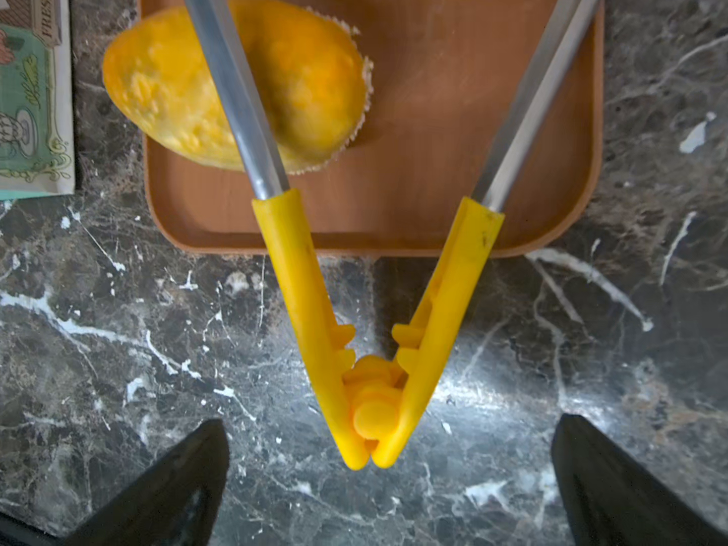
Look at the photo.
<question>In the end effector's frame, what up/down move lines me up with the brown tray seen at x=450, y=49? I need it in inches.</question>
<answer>3.6 up</answer>
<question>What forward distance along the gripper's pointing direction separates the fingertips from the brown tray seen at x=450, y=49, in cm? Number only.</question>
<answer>10.4</answer>
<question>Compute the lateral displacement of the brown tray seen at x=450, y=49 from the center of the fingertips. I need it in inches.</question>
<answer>0.9 right</answer>
